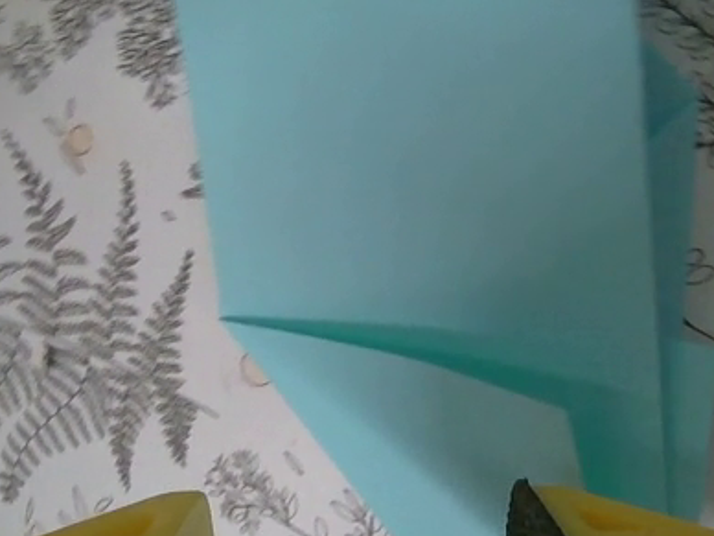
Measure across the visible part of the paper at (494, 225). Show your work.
Real size ≈ 9.4 cm
Endpoints: (219, 267), (689, 197)
Apparent size = √((689 - 219)² + (267 - 197)²) = 475 px
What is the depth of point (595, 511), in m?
0.082
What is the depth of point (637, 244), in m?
0.110
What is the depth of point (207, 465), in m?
0.163
